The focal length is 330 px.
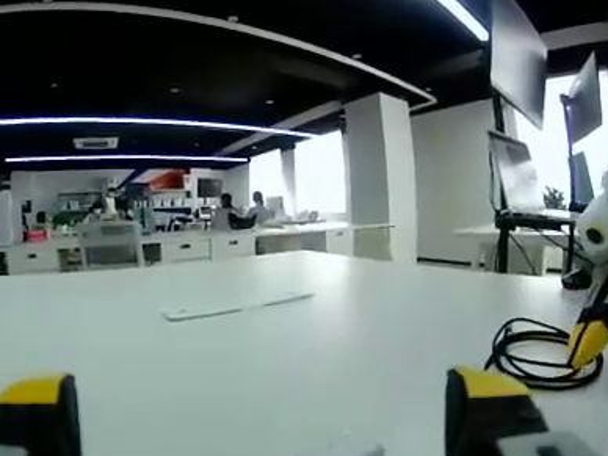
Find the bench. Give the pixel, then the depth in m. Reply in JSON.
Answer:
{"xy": [220, 367], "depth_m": 0.334}

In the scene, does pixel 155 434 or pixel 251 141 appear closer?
pixel 155 434

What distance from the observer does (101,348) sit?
1.142 ft

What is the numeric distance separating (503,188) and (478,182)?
4.285 m

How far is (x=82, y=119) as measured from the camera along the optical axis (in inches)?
155.91

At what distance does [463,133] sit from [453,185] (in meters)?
0.834

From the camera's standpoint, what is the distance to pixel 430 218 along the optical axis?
203.42 inches

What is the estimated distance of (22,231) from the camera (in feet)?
6.697

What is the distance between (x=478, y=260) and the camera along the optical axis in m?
2.221

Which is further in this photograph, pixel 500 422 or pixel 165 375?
pixel 165 375

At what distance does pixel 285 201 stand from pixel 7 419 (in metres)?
6.536

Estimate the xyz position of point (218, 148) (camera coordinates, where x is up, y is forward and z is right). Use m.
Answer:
(1.625, 6.396, -1.704)

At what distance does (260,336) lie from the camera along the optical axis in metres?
0.437

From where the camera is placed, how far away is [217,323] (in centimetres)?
48.2

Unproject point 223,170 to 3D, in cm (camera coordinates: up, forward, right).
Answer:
(115.7, 636.4, -159.0)

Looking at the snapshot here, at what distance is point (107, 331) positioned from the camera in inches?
16.16

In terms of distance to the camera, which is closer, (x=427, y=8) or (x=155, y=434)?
(x=155, y=434)

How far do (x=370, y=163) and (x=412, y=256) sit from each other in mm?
1475
